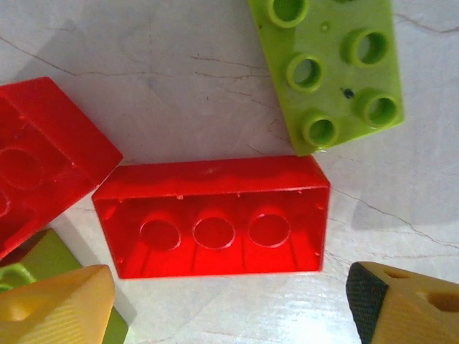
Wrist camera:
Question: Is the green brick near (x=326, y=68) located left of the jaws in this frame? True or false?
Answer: false

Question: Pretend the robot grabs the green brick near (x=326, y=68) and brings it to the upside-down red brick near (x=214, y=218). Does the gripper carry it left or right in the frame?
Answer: left

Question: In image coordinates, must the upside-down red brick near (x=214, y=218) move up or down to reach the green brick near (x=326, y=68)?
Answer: up

